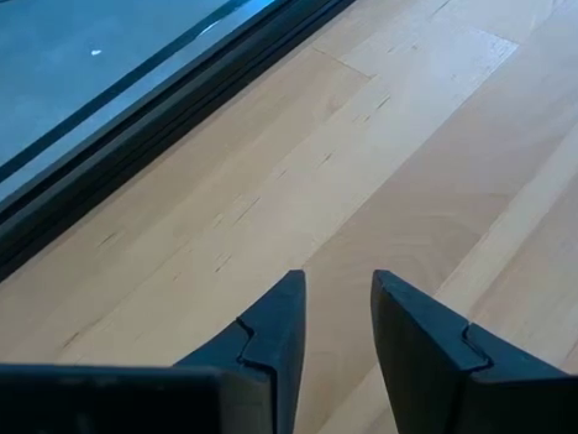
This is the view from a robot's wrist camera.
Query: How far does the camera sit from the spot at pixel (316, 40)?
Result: In this image, the depth of the spot at pixel (316, 40) is roughly 9.5 inches.
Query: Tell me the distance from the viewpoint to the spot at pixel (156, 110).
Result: From the lens, the spot at pixel (156, 110) is about 8.0 inches away.
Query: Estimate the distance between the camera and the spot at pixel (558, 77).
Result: From the viewpoint of this photo, the spot at pixel (558, 77) is 8.0 inches away.
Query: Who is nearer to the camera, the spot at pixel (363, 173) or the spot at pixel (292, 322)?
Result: Of the spot at pixel (363, 173) and the spot at pixel (292, 322), the camera is closer to the spot at pixel (292, 322).
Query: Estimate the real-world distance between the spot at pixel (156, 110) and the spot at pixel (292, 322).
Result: The estimated distance from the spot at pixel (292, 322) to the spot at pixel (156, 110) is 6.4 inches.
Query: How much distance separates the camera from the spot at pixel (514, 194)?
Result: The camera sees the spot at pixel (514, 194) at a depth of 6.8 inches.
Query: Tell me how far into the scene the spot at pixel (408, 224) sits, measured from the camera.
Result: In this image, the depth of the spot at pixel (408, 224) is roughly 6.8 inches.
